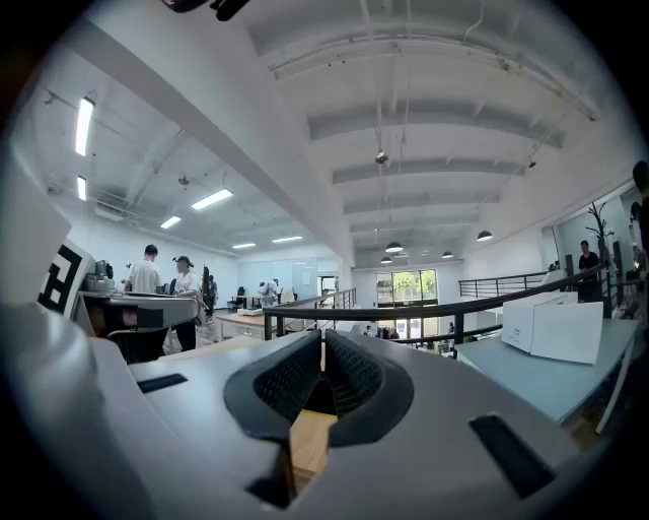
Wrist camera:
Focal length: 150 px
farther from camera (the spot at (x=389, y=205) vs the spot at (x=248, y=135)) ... the spot at (x=389, y=205)
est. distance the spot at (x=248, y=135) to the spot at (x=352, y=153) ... 2.47 meters
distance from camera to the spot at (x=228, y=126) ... 0.77 meters
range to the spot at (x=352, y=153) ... 2.81 meters
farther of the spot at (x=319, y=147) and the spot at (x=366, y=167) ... the spot at (x=366, y=167)
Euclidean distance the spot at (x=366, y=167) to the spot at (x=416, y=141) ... 1.22 meters
